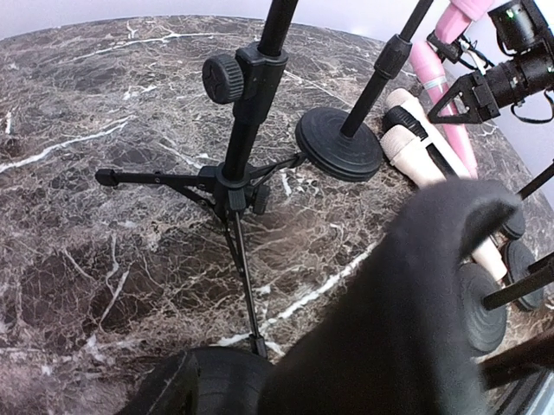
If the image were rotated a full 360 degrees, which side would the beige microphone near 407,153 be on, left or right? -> right
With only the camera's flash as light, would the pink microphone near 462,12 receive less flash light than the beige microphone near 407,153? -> no
